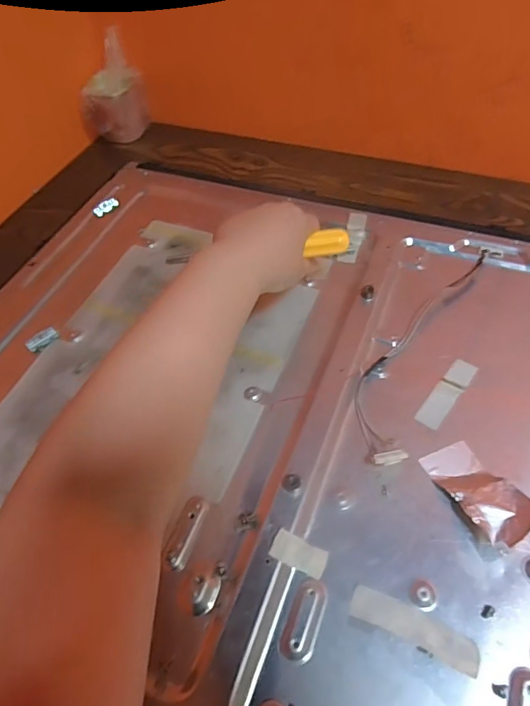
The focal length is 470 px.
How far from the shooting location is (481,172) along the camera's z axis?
0.574 meters

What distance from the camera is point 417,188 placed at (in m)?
0.576

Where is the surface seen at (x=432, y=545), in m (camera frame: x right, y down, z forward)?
(0.112, 0.129, 0.318)

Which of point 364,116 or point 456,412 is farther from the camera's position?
point 364,116

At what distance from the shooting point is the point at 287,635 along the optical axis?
28.9 centimetres

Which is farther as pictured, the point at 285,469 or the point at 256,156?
the point at 256,156

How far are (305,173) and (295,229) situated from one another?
0.847ft

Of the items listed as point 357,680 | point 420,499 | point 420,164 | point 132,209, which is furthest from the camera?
point 420,164

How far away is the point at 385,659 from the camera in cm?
27.9

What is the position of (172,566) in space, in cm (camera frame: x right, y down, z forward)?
(-6.2, 14.3, 31.6)

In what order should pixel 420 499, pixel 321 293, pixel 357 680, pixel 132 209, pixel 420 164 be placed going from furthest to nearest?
pixel 420 164 > pixel 132 209 > pixel 321 293 > pixel 420 499 > pixel 357 680

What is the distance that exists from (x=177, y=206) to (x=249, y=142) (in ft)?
0.559

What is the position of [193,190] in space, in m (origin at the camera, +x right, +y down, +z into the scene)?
(-0.081, -0.187, 0.543)

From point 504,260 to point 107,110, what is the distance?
505 mm

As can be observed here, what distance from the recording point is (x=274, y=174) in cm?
59.6

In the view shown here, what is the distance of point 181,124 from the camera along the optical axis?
65.8cm

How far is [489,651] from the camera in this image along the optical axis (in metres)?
0.281

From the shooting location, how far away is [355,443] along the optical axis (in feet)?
1.181

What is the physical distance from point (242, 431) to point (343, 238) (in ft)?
0.601

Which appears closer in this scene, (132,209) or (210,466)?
(210,466)

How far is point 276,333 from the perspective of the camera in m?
0.430

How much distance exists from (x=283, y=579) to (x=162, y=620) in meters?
0.081

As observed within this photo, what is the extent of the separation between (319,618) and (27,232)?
1.602 ft
